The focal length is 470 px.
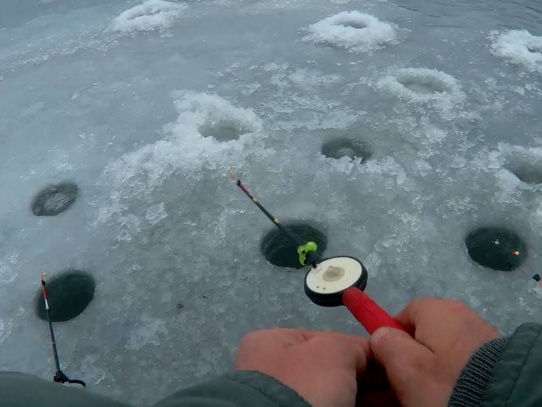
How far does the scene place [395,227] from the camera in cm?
201

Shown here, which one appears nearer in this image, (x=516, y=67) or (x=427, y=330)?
(x=427, y=330)

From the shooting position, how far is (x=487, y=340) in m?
0.97

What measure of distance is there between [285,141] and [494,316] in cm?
134

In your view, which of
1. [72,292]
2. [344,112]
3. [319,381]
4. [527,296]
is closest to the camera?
[319,381]

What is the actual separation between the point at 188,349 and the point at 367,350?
0.80 metres

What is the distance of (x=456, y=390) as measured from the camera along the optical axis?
0.88 m

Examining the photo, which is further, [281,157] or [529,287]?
[281,157]

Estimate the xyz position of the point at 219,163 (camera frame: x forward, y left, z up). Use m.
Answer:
(2.41, 0.26, 0.20)

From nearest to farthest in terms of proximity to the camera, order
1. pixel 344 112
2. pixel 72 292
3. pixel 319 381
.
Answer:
pixel 319 381 < pixel 72 292 < pixel 344 112

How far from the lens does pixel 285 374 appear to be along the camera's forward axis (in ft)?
3.23

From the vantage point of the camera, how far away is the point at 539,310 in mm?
1663

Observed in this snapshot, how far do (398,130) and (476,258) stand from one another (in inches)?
32.6

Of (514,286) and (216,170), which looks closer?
(514,286)

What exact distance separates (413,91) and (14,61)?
2922mm

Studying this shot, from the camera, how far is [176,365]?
1.68m

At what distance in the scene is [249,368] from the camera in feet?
3.33

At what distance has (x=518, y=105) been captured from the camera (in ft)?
8.40

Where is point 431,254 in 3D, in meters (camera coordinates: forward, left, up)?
(1.90, -0.67, -0.21)

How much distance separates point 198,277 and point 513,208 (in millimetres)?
1414

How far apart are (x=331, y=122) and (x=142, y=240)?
118 centimetres

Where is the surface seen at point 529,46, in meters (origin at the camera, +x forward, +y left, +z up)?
(3.05, -1.77, 1.07)

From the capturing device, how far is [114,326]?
1829 millimetres
